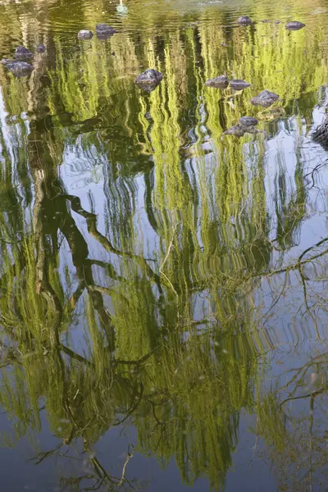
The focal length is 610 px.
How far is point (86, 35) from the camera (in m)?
8.523
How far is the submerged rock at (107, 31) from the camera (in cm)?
871.9
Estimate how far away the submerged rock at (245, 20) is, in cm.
889.8
